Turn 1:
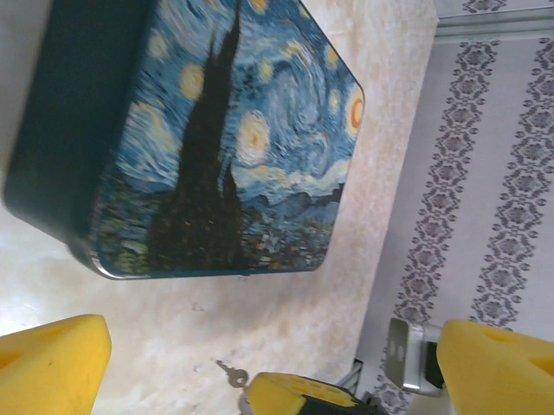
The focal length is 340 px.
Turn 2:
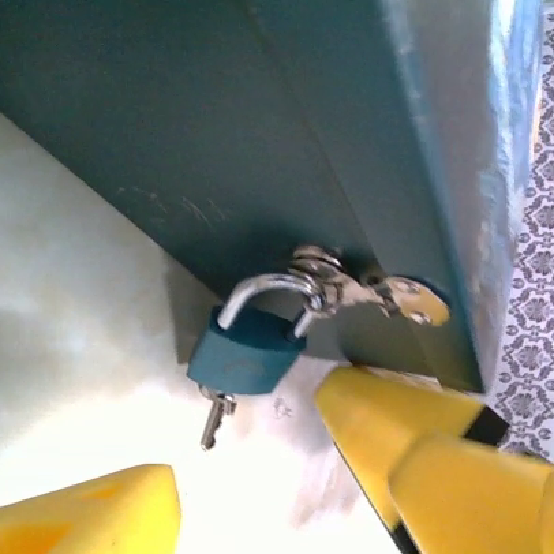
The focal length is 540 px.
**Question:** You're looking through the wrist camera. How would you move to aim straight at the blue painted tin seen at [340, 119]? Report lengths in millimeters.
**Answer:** 3 mm to the left / 63 mm up.

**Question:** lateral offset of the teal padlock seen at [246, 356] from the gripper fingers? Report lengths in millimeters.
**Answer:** 26 mm to the left.

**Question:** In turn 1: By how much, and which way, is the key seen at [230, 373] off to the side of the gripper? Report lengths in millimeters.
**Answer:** 39 mm to the left.

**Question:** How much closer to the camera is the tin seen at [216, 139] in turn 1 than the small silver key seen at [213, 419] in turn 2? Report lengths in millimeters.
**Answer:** 26 mm.

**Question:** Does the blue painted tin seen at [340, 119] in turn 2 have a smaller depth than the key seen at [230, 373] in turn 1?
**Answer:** Yes.

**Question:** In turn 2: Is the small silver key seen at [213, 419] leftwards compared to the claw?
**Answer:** Yes.

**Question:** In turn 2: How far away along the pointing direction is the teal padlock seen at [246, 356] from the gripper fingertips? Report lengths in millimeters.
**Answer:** Around 34 mm.

